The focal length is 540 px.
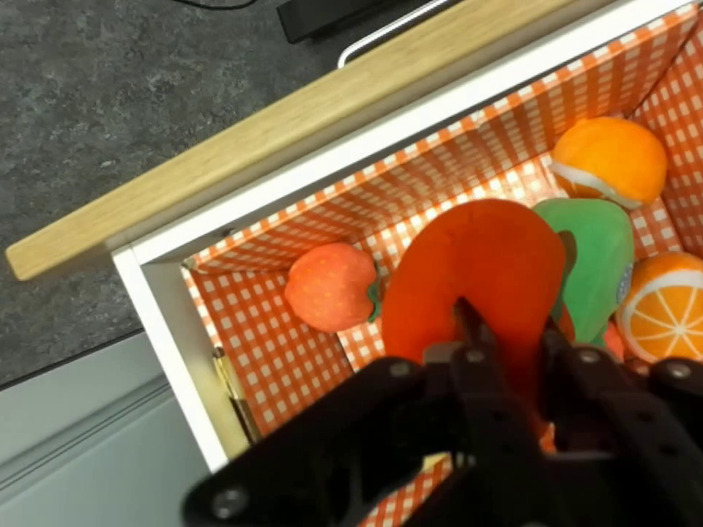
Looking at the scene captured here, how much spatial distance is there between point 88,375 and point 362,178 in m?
0.263

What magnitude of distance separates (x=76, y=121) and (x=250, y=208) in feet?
4.116

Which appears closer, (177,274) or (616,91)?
(616,91)

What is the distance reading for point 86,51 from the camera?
128.7 cm

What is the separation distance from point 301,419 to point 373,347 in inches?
9.71

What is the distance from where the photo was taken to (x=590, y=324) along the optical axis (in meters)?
0.254

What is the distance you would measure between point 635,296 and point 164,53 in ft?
3.959

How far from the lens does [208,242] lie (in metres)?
0.287

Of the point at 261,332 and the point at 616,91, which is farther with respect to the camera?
the point at 261,332

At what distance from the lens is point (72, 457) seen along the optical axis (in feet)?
1.159

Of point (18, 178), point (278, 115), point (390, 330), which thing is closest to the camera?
point (390, 330)

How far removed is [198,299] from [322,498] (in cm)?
21.0

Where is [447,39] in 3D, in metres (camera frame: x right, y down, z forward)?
(0.035, -0.082, 0.193)

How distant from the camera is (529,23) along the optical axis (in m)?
0.186

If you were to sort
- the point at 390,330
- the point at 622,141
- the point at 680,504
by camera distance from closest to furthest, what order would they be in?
the point at 680,504
the point at 390,330
the point at 622,141

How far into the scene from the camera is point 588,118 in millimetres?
256

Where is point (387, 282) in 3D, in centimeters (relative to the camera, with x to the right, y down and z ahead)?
(2.3, 1.2, 34.3)

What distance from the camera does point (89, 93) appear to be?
1300mm

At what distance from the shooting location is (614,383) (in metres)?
0.110

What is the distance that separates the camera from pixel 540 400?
5.49 inches

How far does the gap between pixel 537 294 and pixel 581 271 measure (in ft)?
0.369

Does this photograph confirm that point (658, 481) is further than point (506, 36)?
No

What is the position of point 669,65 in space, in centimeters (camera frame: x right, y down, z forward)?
(13.8, -8.6, 22.3)
